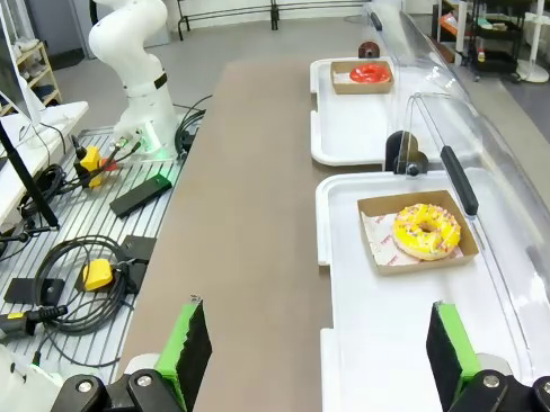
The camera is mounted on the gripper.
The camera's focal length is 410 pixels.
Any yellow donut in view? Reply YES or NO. YES.
